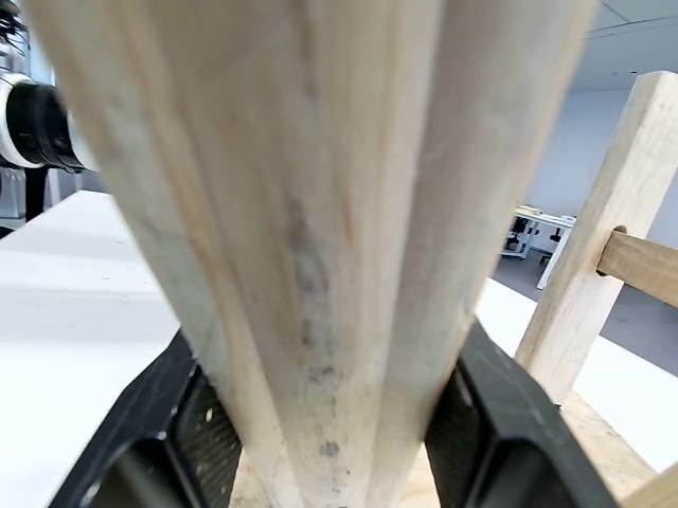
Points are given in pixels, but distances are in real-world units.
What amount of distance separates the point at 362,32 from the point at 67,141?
0.300m

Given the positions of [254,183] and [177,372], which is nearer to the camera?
[254,183]

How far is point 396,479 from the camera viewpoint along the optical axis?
79 mm

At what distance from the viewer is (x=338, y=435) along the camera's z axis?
64mm

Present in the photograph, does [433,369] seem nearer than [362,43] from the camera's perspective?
No

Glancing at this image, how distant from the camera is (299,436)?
6.5cm

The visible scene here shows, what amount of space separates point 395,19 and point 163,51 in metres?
0.024

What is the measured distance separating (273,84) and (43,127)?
302mm

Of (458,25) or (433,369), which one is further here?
(433,369)

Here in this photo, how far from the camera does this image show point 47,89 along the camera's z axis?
0.236 meters

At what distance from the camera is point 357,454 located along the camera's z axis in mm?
68

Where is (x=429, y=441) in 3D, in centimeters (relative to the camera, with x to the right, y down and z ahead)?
(2.1, 3.6, 7.0)

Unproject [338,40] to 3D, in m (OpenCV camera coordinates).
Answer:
(0.000, -0.023, 0.032)

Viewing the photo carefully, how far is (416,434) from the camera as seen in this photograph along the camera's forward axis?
0.068 metres

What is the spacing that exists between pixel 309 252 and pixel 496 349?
0.043 m

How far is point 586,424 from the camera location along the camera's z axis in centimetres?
23.9

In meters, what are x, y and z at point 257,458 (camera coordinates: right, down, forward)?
(-0.017, 0.041, 0.072)

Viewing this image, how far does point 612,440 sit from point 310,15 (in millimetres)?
317

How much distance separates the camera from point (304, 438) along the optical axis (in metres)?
0.065

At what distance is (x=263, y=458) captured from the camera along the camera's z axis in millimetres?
72

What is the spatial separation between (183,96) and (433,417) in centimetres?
6.9
